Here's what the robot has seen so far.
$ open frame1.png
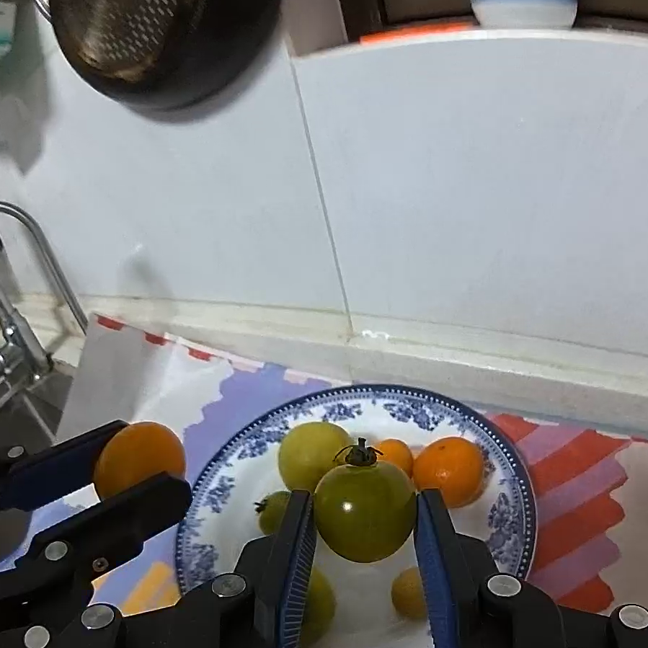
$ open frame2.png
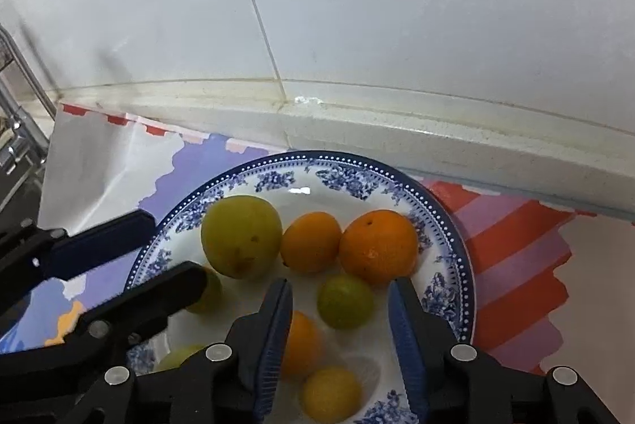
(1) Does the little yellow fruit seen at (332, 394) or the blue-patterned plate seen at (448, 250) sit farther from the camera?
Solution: The blue-patterned plate.
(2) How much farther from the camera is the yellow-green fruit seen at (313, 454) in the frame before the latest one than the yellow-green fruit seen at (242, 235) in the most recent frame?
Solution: 7.2 cm.
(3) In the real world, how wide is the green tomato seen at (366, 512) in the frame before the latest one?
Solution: Around 2.8 cm.
